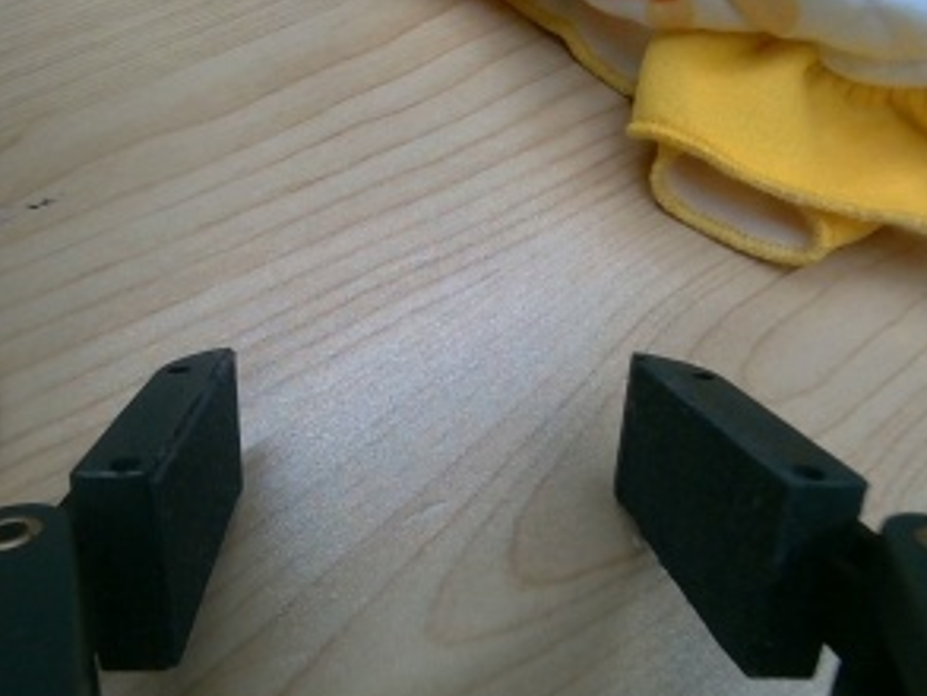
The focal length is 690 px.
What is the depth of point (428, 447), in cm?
11.0
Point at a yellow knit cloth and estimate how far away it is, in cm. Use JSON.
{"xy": [808, 156], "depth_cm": 12.2}
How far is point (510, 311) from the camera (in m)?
0.124
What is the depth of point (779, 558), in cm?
6.4
